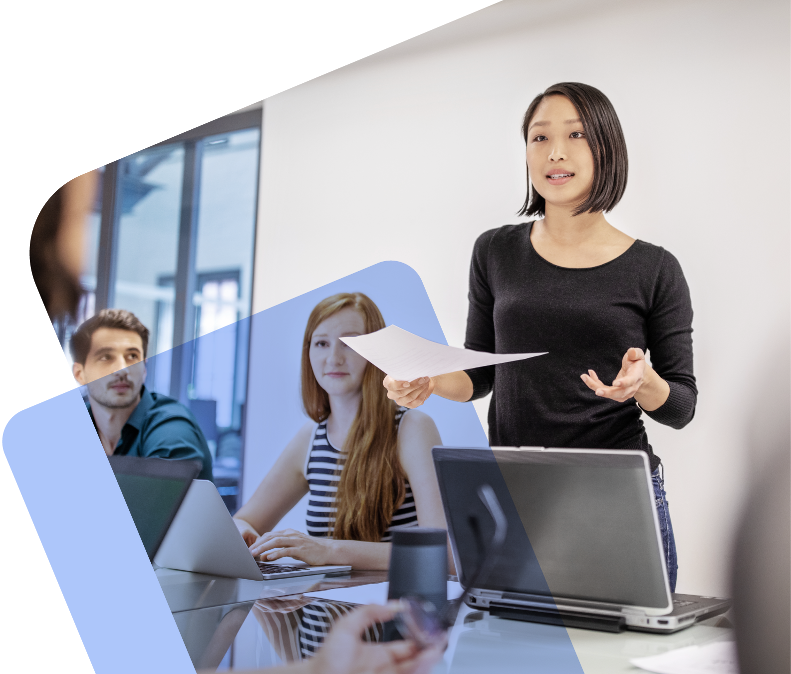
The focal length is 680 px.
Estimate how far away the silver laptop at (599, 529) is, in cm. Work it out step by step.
Edge pixels: (465, 598), (728, 600)
Physical size ≈ 32.4 cm
Apparent size = √((728 − 465)² + (600 − 598)²) = 263 px
Depth = focal length × physical size / apparent size = 680 × 32.4 / 263 = 83.8 cm
